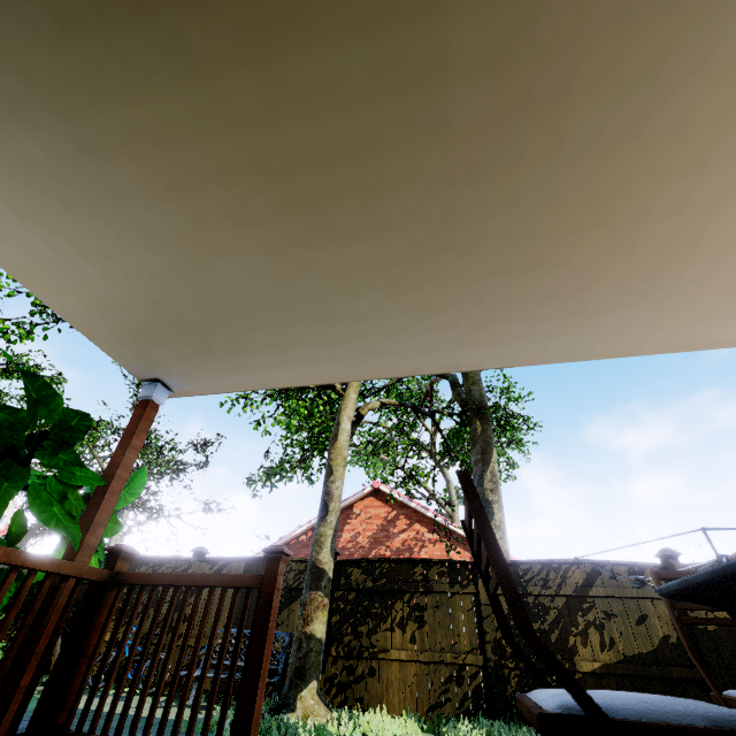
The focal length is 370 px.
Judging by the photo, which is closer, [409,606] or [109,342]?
[109,342]

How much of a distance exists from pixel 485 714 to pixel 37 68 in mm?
8566

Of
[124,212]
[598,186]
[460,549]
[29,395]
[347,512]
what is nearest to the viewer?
[598,186]

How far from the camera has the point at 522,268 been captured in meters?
2.29

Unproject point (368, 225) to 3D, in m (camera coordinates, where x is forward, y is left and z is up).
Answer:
(2.10, 0.00, 0.81)

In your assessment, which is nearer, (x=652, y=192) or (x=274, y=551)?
(x=652, y=192)

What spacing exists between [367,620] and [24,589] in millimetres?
6295

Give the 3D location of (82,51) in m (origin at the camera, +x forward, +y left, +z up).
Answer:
(1.53, 1.19, 1.32)

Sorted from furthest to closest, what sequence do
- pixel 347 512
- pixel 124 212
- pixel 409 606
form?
pixel 347 512
pixel 409 606
pixel 124 212

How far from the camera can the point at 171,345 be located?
10.0 ft

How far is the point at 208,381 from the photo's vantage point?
136 inches

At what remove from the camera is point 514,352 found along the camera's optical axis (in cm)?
292

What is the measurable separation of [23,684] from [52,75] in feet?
10.9

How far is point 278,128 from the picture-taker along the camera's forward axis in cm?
173

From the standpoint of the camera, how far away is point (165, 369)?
11.0 feet

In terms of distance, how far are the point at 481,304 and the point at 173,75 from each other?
2049mm

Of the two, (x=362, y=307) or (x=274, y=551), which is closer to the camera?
(x=274, y=551)

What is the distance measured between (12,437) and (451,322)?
9.49 feet

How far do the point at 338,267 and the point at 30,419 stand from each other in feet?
7.09

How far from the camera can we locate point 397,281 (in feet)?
7.91

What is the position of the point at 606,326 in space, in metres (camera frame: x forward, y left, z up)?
(2.64, -1.71, 0.30)

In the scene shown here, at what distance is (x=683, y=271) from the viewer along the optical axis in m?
2.25

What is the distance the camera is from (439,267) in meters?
2.31
